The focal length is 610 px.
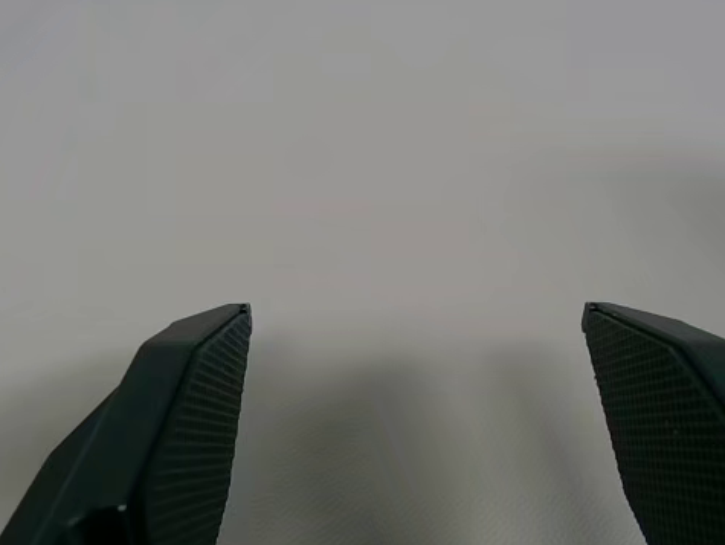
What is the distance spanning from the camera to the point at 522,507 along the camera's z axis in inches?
4.13

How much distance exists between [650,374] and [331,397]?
5.9 cm

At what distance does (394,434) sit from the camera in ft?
0.372

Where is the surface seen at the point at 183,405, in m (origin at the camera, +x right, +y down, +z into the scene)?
(-0.020, 0.015, 0.067)

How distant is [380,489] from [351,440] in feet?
0.034

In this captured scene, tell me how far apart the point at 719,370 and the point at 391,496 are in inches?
2.36

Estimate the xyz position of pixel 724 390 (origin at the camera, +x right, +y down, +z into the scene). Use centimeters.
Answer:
(4.0, 1.3, 6.5)

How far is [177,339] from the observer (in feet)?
0.253

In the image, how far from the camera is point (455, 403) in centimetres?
11.7

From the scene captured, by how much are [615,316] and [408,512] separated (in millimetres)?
49

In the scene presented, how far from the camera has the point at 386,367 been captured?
121 mm

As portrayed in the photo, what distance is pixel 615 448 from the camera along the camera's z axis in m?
0.089

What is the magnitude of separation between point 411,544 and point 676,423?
0.051 meters

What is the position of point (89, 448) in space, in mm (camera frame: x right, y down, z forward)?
(-28, 18, 61)

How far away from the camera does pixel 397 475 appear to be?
4.28 inches

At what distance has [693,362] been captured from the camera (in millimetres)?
69

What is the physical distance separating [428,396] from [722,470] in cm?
6.1

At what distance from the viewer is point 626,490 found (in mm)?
86
